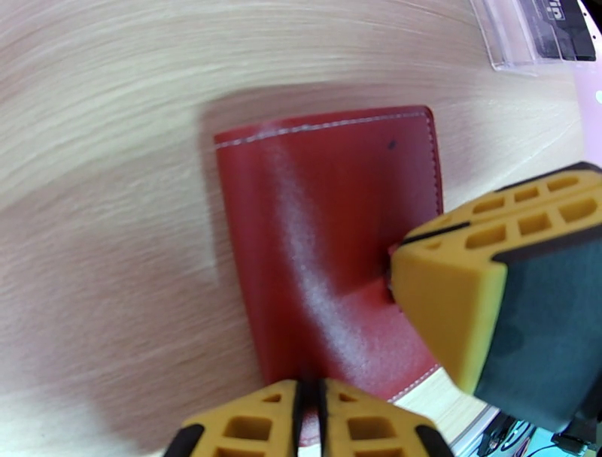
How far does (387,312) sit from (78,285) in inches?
3.72

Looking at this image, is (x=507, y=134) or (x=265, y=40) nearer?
(x=265, y=40)

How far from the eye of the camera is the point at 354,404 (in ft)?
0.240

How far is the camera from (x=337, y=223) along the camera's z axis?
0.287 ft

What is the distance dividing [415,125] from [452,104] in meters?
0.044

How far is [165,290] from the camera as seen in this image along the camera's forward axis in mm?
77

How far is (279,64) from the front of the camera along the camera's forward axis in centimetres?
8.2

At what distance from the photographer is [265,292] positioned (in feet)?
0.267

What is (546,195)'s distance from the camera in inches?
2.36

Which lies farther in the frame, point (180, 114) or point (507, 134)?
point (507, 134)

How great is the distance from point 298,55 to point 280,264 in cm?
6.2

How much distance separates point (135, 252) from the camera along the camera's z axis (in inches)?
2.82

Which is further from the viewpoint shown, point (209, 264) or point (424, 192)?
point (424, 192)

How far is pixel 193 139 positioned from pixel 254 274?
0.038 m

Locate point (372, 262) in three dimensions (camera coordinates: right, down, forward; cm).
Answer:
(2.1, 0.8, 9.5)

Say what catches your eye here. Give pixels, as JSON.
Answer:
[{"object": "clear case", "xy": [503, 46]}]

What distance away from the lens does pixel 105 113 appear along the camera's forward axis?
62mm

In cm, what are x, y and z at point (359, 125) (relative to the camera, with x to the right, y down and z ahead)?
(1.6, -3.1, 8.6)
